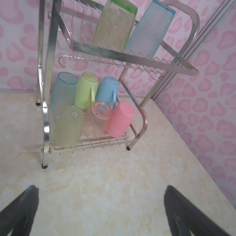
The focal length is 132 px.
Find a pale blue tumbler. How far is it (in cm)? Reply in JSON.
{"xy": [148, 30], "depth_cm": 30.4}
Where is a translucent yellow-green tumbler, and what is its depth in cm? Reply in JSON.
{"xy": [113, 25], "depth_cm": 27.1}
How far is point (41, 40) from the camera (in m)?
0.342
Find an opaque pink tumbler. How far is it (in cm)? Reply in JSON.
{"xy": [120, 119], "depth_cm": 41.1}
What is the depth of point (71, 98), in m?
0.397
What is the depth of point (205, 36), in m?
0.644
